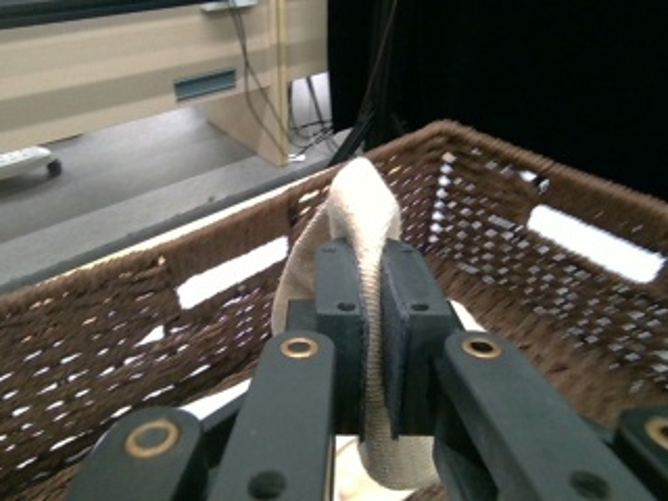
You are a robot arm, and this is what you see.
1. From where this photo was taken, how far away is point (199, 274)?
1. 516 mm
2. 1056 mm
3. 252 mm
3. 252 mm
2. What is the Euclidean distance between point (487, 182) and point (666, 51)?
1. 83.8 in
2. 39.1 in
2. 39.1 in
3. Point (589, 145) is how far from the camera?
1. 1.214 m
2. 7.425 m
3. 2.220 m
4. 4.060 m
1. 1.214 m
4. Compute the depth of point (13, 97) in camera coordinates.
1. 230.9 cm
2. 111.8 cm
2. 111.8 cm
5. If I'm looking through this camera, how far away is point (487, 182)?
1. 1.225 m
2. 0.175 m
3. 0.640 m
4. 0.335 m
4. 0.335 m
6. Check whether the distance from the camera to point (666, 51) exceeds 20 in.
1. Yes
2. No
1. Yes
